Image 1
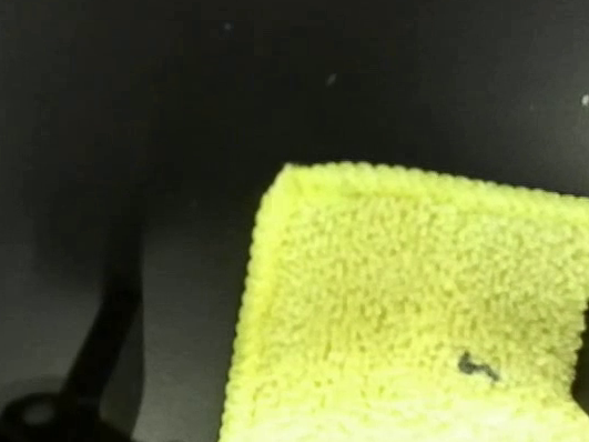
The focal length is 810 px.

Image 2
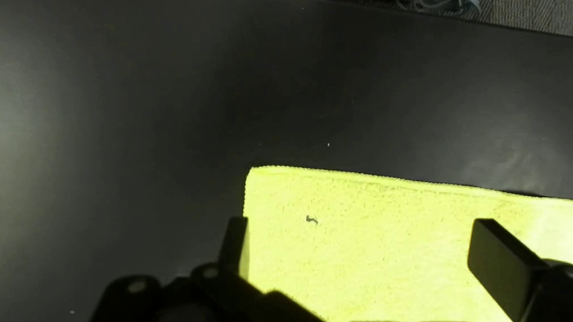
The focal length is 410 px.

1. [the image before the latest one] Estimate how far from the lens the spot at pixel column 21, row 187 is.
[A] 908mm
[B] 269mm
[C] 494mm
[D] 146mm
[D]
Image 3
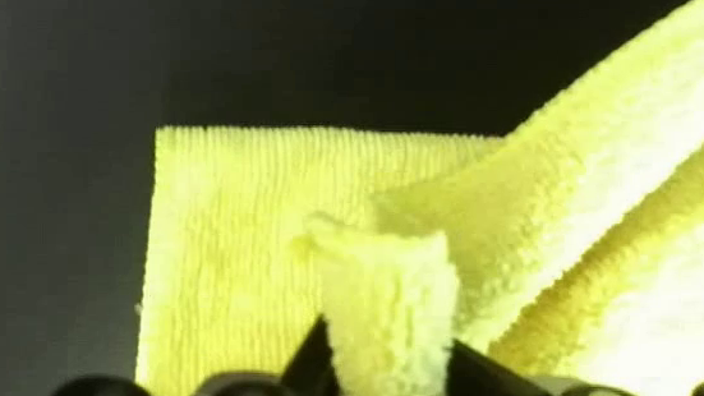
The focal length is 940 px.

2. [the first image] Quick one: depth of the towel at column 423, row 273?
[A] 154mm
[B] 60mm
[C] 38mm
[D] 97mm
[A]
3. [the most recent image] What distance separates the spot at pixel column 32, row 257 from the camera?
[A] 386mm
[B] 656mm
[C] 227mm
[C]
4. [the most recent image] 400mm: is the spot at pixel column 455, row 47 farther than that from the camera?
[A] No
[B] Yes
[A]
